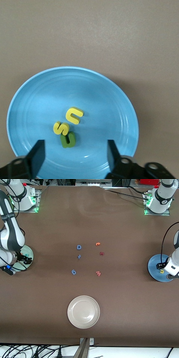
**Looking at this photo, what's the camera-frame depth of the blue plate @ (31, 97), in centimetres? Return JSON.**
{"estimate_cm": 21.6}

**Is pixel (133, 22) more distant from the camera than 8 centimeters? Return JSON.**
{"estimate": true}

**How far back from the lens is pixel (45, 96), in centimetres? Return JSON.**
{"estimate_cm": 21.9}

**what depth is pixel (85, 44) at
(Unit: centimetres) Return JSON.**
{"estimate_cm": 20.9}

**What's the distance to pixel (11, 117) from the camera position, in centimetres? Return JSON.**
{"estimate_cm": 21.1}

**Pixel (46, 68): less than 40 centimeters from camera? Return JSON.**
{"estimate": true}

